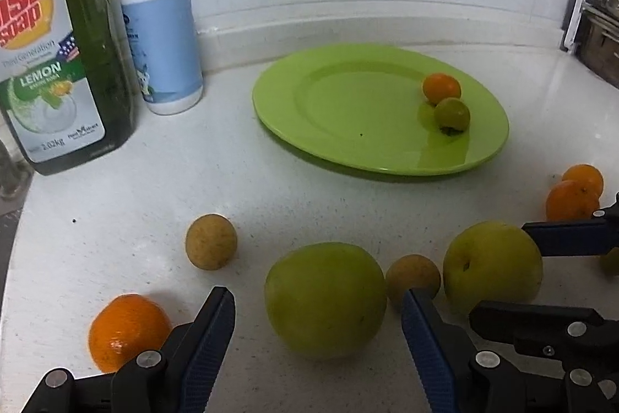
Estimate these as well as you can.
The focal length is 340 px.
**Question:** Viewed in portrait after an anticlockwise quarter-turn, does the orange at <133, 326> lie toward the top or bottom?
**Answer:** Bottom

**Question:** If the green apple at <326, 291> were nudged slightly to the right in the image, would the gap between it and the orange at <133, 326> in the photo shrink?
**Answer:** No

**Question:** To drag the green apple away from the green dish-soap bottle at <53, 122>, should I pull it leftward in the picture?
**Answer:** No

